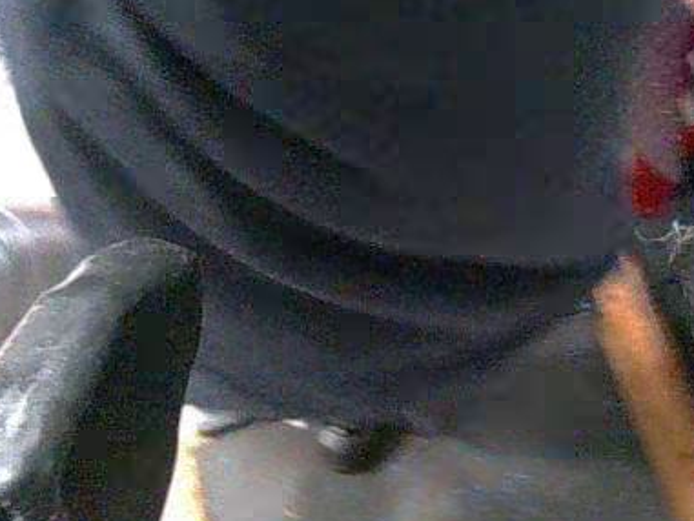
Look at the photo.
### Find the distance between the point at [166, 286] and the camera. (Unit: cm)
8.2

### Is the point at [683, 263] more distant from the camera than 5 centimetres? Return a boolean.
true

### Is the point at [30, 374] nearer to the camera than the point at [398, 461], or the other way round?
point at [30, 374]

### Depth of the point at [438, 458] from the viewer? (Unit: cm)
72.7

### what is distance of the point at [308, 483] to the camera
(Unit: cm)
76.1

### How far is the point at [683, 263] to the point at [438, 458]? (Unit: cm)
65.9

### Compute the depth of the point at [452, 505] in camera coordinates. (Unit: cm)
70.6

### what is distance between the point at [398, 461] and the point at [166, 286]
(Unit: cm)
69.3

